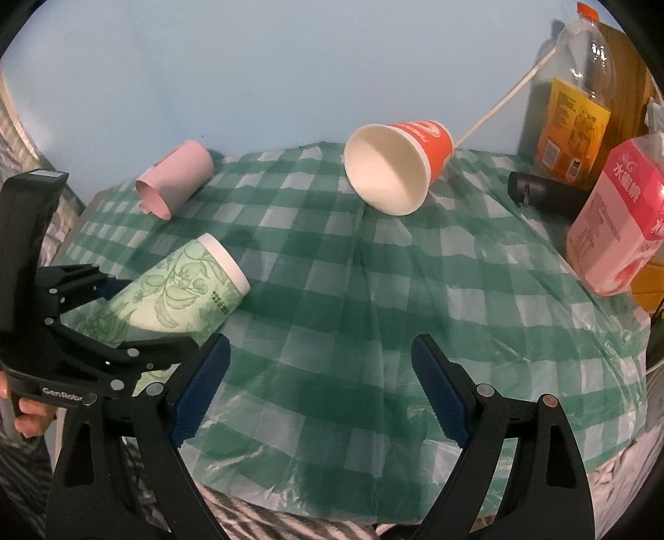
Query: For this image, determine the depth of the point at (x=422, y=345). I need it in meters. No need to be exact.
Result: Approx. 0.10 m
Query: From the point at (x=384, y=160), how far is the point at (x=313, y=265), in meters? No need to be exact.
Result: Approx. 0.14 m
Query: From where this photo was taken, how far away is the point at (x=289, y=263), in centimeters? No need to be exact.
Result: Approx. 22 cm
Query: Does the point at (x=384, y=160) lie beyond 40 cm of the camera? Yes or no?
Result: No
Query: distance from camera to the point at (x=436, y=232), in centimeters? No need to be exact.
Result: Approx. 21 cm
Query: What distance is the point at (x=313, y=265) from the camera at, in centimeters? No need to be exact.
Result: Approx. 22 cm
